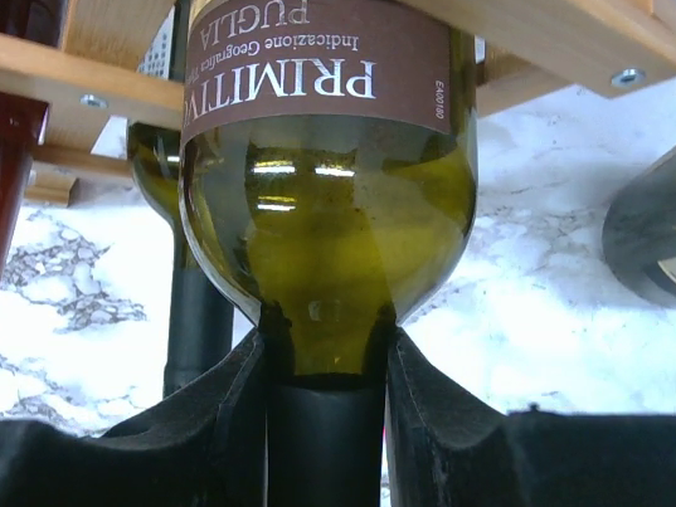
What's the as-the-crow-flies distance from the spot at column 204, row 366 to the spot at column 596, row 15 in centimeters? Return JSON. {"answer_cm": 18.3}
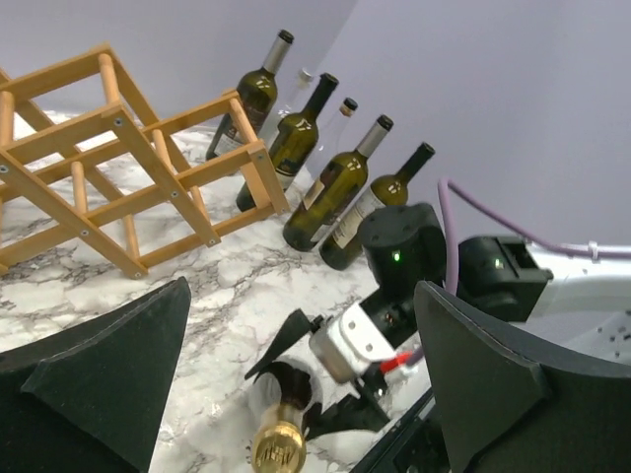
What's the as-the-crow-flies distance from the spot at column 463, row 317 to the spot at column 504, row 198 in centimeters? Return JSON. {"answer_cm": 74.4}
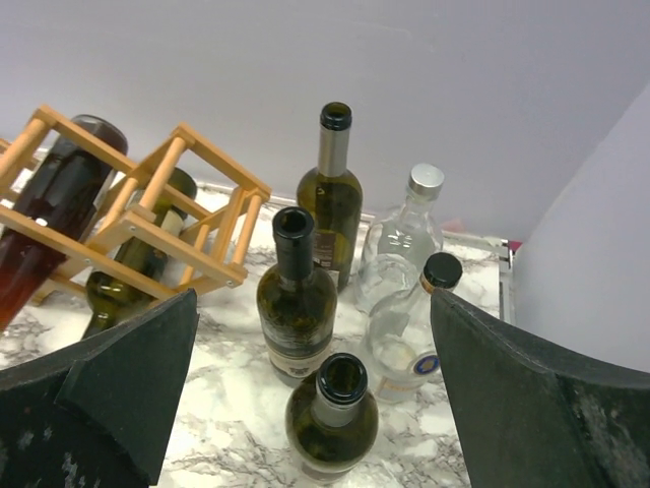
What's the as-the-crow-flies distance from the spot at column 532, row 77 to the spot at column 219, row 244 in centimeters? Return JSON. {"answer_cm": 38.4}
